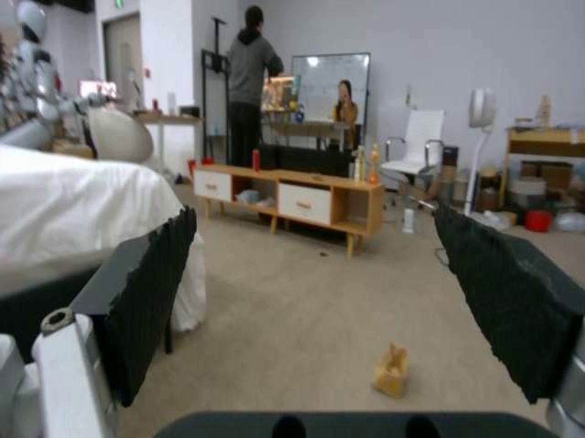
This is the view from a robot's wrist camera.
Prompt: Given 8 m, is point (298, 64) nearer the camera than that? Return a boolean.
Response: True

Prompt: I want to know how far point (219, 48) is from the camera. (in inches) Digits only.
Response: 170.1

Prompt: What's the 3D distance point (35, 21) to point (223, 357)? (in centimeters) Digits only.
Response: 248.5

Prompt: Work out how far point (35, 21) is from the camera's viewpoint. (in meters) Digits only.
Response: 2.186

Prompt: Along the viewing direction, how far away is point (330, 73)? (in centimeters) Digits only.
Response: 472.8

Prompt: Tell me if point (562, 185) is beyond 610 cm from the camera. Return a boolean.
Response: False

